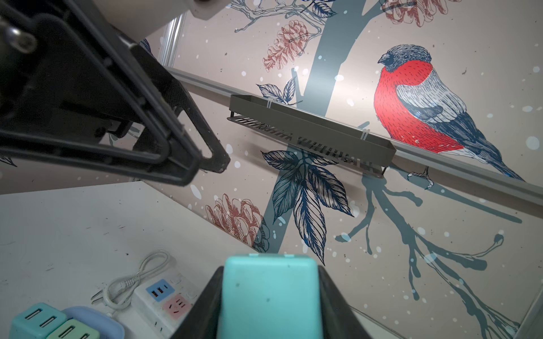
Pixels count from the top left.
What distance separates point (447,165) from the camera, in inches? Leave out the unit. 17.2
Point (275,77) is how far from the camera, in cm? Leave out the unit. 62.4
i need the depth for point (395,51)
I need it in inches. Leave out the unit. 20.2
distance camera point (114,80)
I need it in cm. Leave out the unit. 7.0
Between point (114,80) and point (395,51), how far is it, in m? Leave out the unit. 0.646
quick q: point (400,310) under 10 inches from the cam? nope
